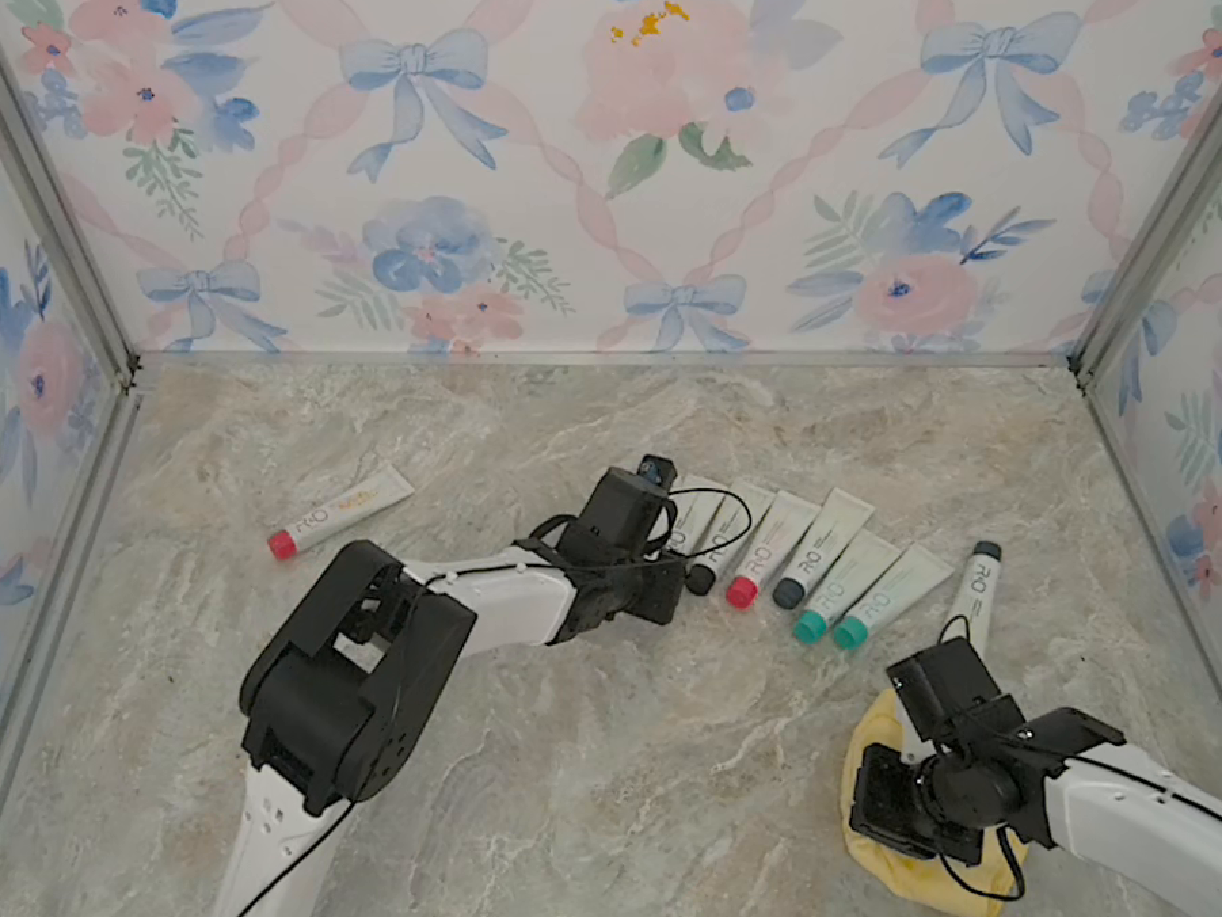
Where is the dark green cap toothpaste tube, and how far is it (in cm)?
(844, 513), 109.0 cm
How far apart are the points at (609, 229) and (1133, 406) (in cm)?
65.3
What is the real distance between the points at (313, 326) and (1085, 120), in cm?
87.1
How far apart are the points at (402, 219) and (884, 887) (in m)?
0.81
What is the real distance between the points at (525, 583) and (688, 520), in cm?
38.9
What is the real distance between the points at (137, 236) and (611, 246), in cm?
52.9
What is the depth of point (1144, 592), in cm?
103.4
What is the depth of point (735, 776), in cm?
91.1
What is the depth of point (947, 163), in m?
1.06
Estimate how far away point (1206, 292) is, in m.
1.07
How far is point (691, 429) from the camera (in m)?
1.17
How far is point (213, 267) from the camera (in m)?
1.17
